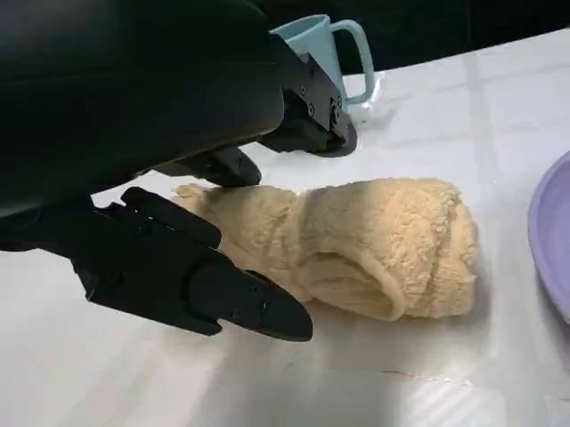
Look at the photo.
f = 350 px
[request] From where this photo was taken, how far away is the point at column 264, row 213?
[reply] 6.1 inches
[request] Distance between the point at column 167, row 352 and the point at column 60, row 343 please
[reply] 4.1 inches
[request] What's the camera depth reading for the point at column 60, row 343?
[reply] 9.7 inches
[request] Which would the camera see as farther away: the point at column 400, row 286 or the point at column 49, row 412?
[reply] The point at column 49, row 412
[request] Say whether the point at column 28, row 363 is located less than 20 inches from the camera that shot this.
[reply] Yep
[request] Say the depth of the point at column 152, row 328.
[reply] 8.8 inches
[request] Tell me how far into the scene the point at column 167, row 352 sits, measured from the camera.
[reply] 7.9 inches
